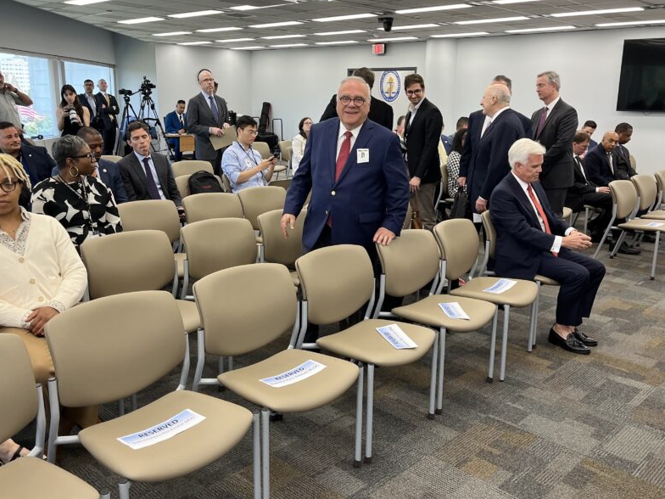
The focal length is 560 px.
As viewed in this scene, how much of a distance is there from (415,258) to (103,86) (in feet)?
38.0

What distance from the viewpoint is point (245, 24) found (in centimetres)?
1147

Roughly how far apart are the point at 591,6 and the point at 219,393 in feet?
27.6

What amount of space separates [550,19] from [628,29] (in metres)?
1.81

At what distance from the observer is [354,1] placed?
8754mm

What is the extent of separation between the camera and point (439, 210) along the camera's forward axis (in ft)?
24.8

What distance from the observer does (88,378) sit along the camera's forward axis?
77.4 inches

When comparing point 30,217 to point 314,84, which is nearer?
point 30,217

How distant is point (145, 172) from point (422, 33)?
31.9 feet

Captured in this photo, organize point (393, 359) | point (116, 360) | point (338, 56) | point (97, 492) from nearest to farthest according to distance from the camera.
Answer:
point (97, 492), point (116, 360), point (393, 359), point (338, 56)

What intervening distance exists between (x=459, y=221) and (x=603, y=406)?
1.35m

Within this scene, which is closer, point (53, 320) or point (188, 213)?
point (53, 320)

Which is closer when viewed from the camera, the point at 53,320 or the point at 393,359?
the point at 53,320

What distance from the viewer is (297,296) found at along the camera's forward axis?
2.83 metres

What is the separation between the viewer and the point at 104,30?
1411cm

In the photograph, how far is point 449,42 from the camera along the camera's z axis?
13036mm

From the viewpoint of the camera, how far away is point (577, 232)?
382 cm

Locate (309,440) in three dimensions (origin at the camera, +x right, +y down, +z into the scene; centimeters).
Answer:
(-11, 91, 273)

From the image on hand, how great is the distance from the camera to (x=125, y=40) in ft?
48.3

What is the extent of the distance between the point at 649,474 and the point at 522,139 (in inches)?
82.1

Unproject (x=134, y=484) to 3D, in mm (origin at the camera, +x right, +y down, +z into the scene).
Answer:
(-830, 985, 2390)

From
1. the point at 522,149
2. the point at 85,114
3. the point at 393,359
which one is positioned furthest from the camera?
the point at 85,114

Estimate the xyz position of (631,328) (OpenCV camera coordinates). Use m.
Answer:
(2.23, 0.59, 4.25)
